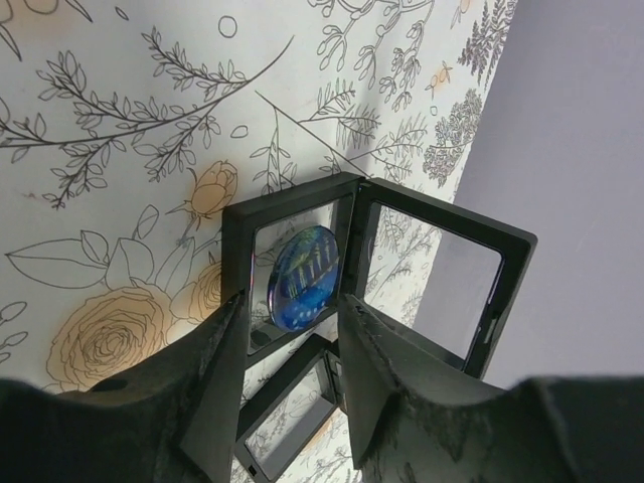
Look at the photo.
The depth of the open black display case @ (387,262) is 26.5cm.
The camera is separated from the purple wall @ (618,151) by 26.6cm.
Seen from the camera, the round blue brooch @ (307,277) lies at a depth of 17.1cm.
From the camera's viewpoint, the farther of pixel (506,342) and pixel (15,316) is pixel (506,342).
